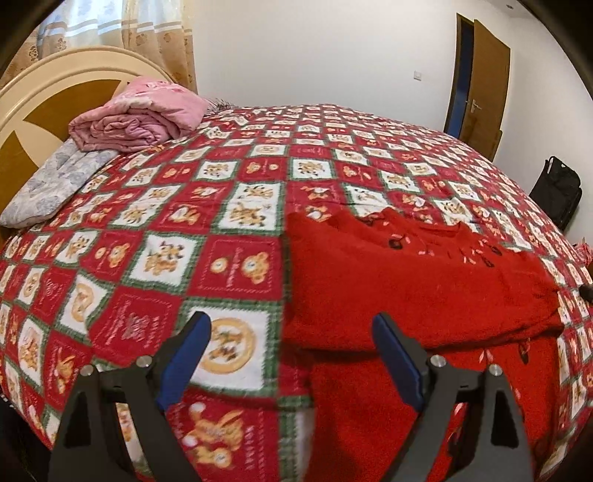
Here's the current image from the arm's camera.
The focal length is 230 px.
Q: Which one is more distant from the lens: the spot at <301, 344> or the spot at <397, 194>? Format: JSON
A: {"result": "spot at <397, 194>"}
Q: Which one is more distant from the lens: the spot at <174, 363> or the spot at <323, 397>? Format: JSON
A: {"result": "spot at <323, 397>"}
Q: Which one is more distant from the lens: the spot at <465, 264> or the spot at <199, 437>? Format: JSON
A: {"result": "spot at <465, 264>"}
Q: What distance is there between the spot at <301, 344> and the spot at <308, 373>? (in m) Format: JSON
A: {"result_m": 0.026}
